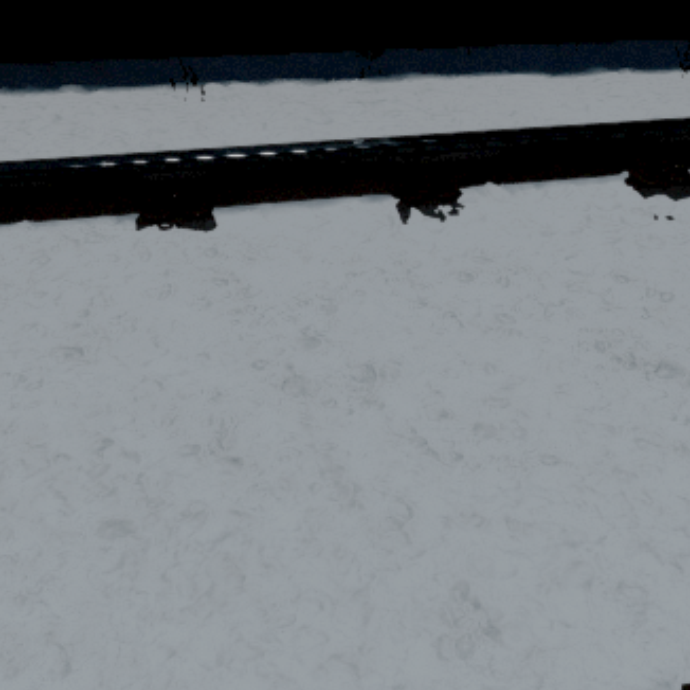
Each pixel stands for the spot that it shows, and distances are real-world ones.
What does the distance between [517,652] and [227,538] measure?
624mm

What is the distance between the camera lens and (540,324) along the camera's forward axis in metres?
2.07

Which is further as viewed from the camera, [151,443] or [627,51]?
[627,51]

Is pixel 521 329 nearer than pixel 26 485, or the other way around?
pixel 26 485

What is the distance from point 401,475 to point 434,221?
1073mm

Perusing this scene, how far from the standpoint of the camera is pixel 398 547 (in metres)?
1.56

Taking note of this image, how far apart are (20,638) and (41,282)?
1098 millimetres

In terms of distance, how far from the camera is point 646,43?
411cm

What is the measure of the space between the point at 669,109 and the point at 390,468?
2.52 m

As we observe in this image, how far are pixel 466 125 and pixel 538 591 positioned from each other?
6.87ft

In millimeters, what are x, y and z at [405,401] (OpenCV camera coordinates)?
(162, 137, 1862)

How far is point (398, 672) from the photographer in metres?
1.37

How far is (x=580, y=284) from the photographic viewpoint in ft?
7.25

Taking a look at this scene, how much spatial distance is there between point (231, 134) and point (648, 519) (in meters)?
2.10

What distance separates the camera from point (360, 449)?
173 centimetres

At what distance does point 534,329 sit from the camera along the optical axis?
2048mm

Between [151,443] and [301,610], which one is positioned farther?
[151,443]

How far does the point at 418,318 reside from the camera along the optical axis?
2071mm

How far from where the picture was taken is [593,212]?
2.49 m

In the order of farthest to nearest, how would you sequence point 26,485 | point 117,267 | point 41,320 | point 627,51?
point 627,51 → point 117,267 → point 41,320 → point 26,485

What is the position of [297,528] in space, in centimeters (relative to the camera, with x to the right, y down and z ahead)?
(-10, 39, 158)

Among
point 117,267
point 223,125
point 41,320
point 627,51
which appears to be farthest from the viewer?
point 627,51

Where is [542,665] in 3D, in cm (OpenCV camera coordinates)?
(37, 58, 138)
